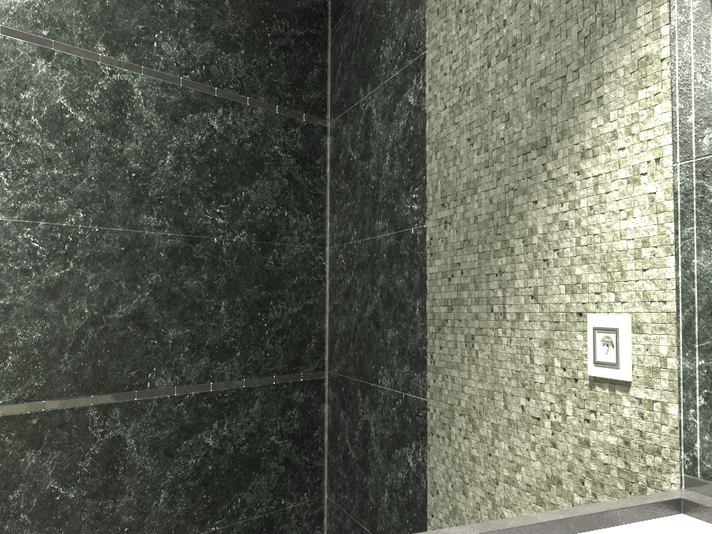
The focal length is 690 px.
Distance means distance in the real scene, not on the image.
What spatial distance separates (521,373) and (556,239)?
35 cm

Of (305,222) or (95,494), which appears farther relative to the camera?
(305,222)

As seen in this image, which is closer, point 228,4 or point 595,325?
point 595,325

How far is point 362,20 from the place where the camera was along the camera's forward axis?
2.79 meters

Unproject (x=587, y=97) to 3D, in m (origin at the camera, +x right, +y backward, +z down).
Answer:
(0.49, -1.42, -0.36)

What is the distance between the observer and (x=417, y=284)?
2.23 meters

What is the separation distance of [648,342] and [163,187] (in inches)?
73.5

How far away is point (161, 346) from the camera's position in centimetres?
255

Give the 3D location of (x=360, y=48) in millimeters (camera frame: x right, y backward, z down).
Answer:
(23, -2807, -878)

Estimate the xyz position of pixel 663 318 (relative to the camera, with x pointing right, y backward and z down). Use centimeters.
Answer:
(56, -120, 9)

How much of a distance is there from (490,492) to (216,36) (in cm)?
198

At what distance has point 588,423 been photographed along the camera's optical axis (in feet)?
4.60

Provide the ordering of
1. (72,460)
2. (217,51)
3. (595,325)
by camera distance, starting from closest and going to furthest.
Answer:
(595,325) < (72,460) < (217,51)

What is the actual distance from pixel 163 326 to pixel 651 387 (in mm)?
1812

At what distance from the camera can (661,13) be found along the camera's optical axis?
4.01 ft

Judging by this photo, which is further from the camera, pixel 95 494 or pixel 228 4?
pixel 228 4

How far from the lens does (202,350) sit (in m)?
2.67

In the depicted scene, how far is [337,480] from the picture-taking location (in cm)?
295

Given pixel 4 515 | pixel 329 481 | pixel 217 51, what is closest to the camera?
pixel 4 515

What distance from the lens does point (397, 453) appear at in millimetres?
2354

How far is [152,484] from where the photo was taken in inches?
98.9

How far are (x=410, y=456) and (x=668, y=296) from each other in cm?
126

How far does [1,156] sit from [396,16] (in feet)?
4.36
